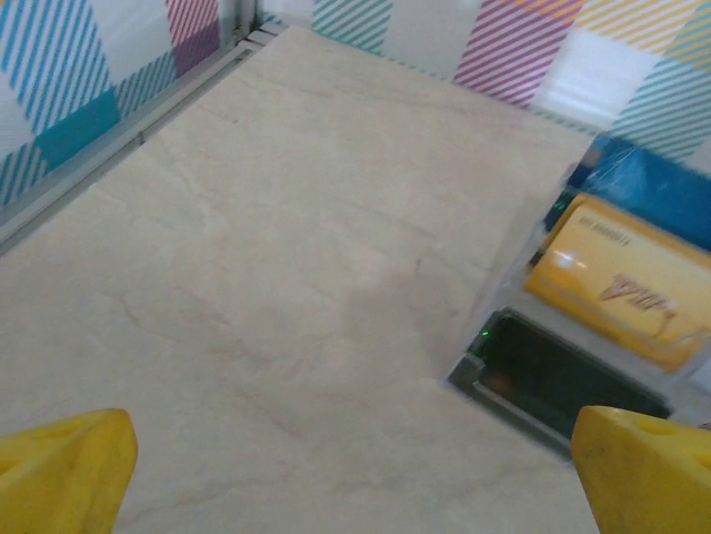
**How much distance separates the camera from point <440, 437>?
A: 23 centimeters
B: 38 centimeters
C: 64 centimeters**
A: 23 centimeters

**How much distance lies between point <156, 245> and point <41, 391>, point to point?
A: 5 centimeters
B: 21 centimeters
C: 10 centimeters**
C: 10 centimeters

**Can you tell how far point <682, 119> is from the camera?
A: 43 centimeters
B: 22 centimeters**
A: 43 centimeters

